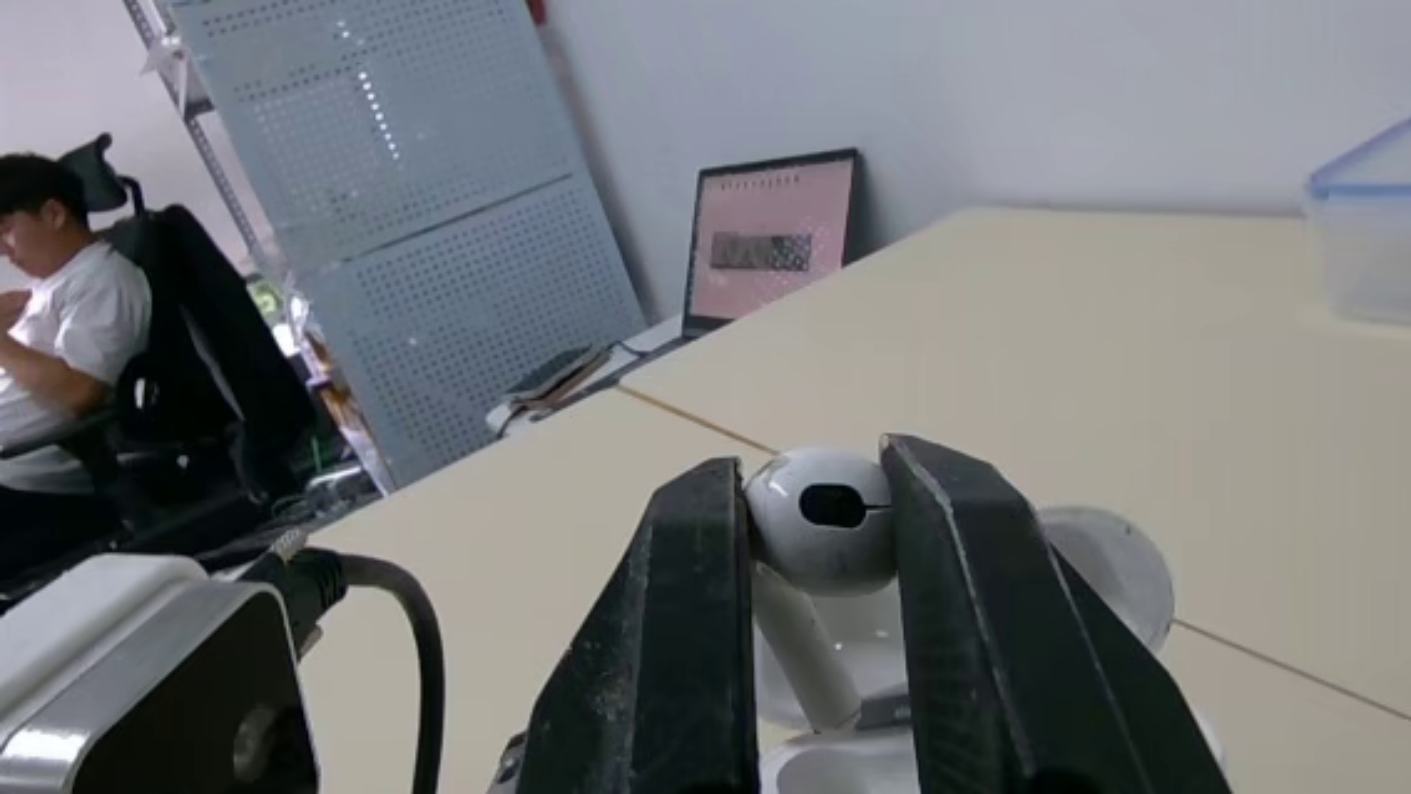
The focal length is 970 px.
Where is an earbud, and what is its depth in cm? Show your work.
Location: (817, 504)
Opposite edges: (814, 448), (825, 597)
Size in pixels = sqrt((825 - 814)^2 + (597 - 448)^2) = 149 px
Physical size ≈ 1.5 cm
Depth = focal length * physical size / size in pixels = 970 * 1.5 / 149 = 9.8 cm
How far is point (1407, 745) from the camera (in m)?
0.289
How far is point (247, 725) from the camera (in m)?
0.124
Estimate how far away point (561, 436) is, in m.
0.750
